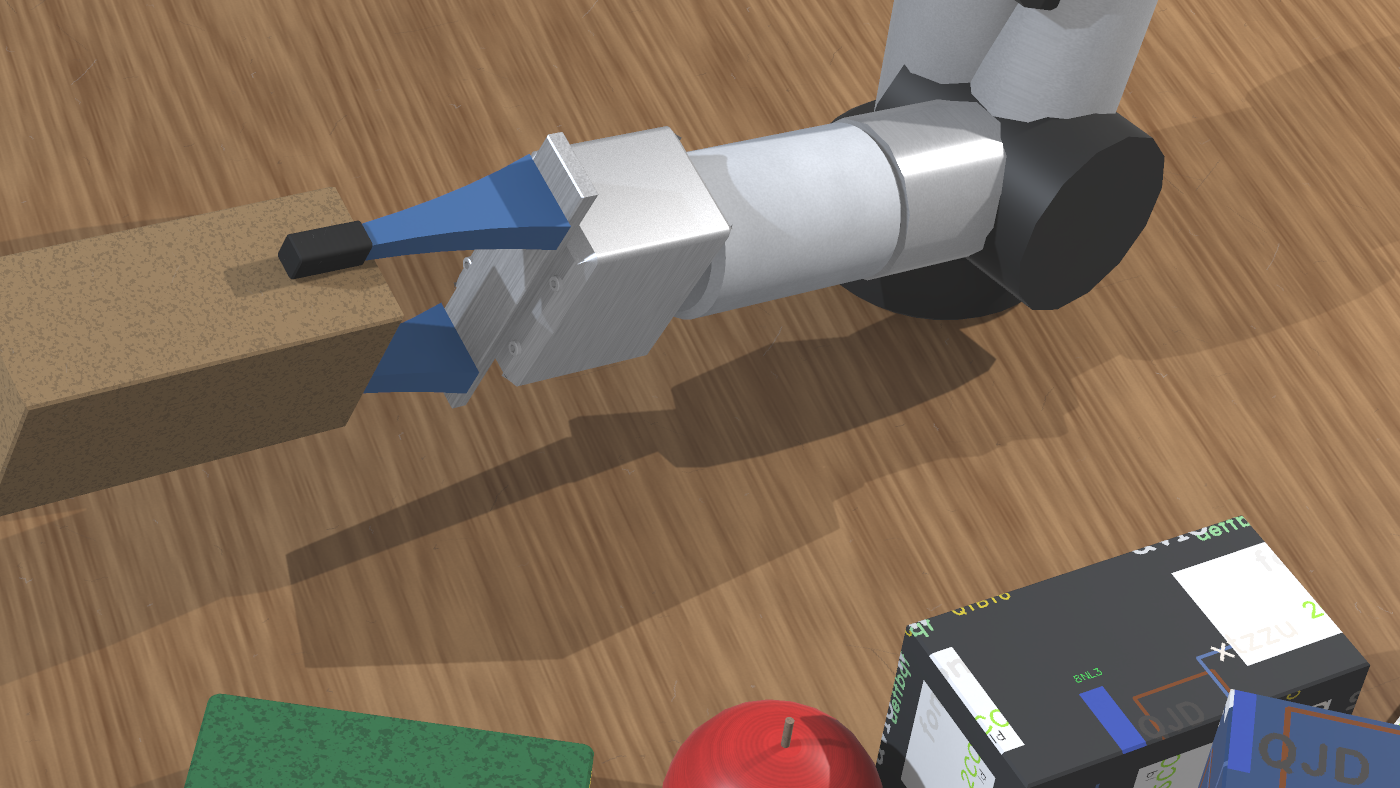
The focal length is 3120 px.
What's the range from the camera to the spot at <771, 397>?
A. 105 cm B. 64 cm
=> A
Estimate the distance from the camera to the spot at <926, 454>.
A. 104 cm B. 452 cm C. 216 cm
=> A
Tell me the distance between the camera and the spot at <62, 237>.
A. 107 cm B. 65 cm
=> A
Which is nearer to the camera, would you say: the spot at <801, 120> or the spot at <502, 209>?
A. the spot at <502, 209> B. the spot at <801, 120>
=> A
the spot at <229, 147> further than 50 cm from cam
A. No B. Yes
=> B
